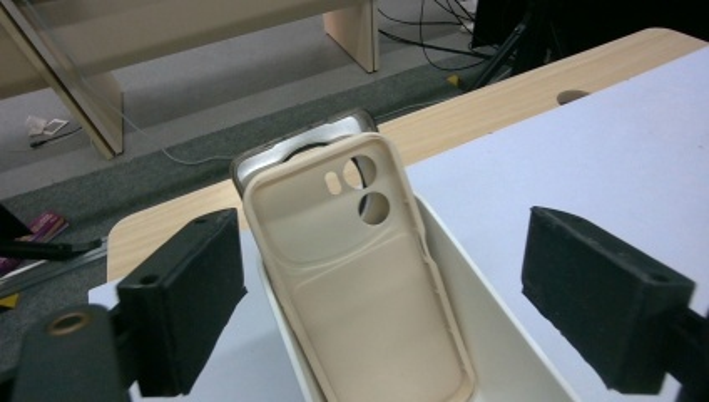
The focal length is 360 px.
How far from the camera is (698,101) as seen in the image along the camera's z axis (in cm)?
39.5

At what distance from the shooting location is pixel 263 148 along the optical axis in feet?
0.58

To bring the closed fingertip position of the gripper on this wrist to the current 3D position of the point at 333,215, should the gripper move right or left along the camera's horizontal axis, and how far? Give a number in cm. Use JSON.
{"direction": "left", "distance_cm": 2.0}

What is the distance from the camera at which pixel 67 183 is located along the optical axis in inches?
57.68

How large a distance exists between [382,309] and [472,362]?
6.4cm

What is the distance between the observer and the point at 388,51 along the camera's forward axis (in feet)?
6.28

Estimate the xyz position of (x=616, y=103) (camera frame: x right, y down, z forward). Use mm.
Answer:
(296, -111, 406)

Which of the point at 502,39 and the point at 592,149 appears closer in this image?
the point at 592,149

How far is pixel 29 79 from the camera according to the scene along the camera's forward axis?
4.061 feet

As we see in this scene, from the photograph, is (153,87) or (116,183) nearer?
(116,183)

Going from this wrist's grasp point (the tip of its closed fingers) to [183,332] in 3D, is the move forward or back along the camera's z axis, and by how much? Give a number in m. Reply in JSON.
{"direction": "back", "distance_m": 0.045}

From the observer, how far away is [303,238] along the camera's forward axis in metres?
0.18

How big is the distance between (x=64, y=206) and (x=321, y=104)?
1101 mm

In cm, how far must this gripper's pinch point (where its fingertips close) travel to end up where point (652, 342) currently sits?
6.8

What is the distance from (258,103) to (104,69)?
60.7 cm

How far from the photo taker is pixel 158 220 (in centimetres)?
37.6

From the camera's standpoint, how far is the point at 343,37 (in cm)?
190.4

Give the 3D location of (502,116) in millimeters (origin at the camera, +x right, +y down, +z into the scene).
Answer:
(180, -103, 440)

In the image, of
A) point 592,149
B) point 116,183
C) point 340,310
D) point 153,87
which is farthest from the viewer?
point 153,87

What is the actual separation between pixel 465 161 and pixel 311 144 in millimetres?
222

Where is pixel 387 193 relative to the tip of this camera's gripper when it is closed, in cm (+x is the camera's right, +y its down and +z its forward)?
(0.8, -1.2, 8.2)

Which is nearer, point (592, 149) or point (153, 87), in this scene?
point (592, 149)

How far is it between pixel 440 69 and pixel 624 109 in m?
1.46

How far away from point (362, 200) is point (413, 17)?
2.27 metres

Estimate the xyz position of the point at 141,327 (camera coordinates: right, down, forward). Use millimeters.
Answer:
(-38, 23, 65)

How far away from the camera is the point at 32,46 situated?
46.18 inches

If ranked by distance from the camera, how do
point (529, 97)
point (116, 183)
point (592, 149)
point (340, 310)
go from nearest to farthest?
point (340, 310) < point (592, 149) < point (529, 97) < point (116, 183)
